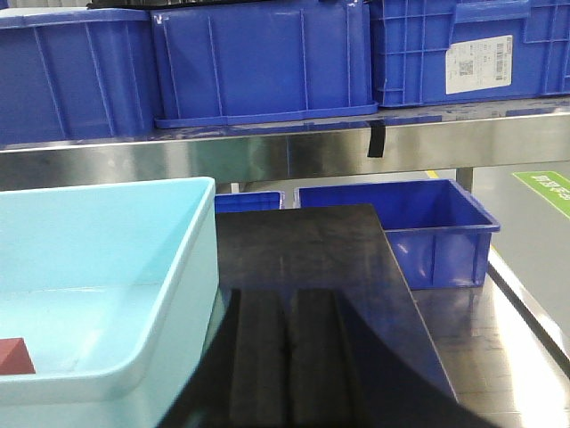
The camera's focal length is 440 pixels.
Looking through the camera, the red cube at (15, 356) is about 27 centimeters away.
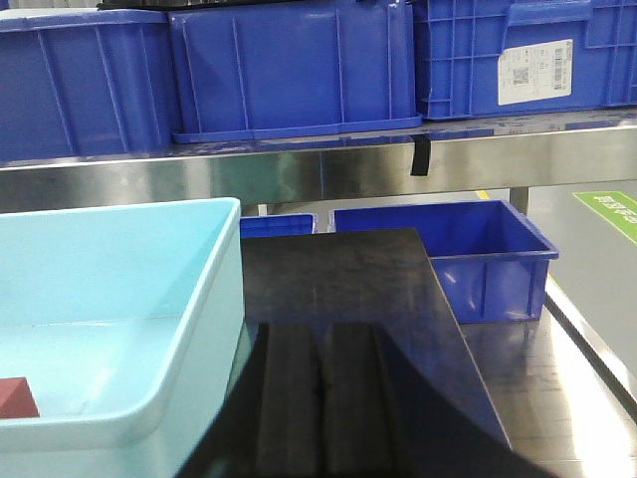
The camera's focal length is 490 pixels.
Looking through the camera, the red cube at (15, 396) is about 28 centimeters away.
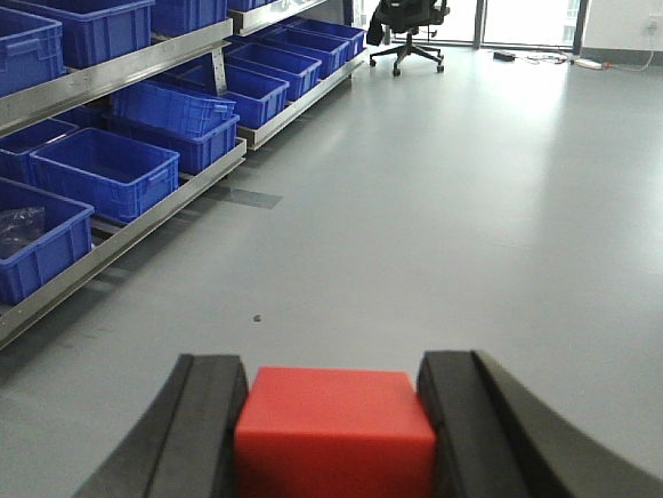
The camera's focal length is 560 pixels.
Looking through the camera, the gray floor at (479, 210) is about 238 centimeters away.
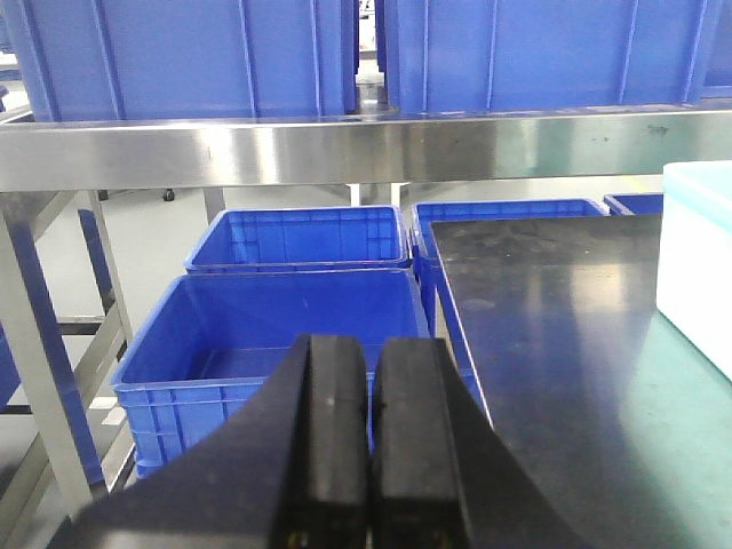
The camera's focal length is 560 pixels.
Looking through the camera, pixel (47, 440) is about 74 centimeters away.
